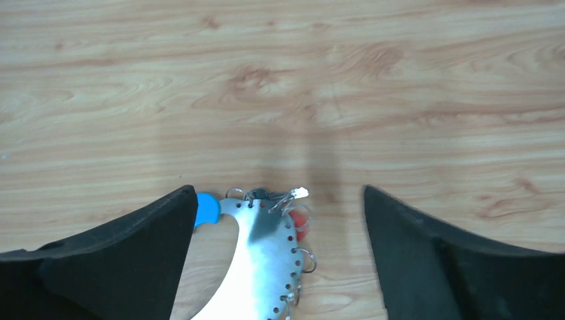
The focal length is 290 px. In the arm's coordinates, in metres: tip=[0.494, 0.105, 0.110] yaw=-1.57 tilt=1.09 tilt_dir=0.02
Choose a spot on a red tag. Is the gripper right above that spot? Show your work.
Red tag: at (300, 224)
Spot straight below the gripper: (278, 202)
Offset right in the image ≈ 0.018 m
Offset up in the image ≈ -0.017 m
Image right, in the arm's axes = (cos(yaw), sin(yaw)) = (cos(-1.57), sin(-1.57)) = (0.001, -1.000)
Image up, in the arm's axes = (-sin(yaw), cos(yaw)) = (1.000, 0.001)
Move = offset right * image right + offset up * image up = 0.018 * (0.001, -1.000) + (-0.017) * (1.000, 0.001) = (-0.017, -0.018) m
Target = tip + move = (0.494, 0.105) + (-0.017, -0.018) = (0.477, 0.087) m
Distance to move = sqrt((-0.017)^2 + (-0.018)^2) = 0.025 m
Lined up (within 0.02 m)? 0.025 >= 0.02, so no
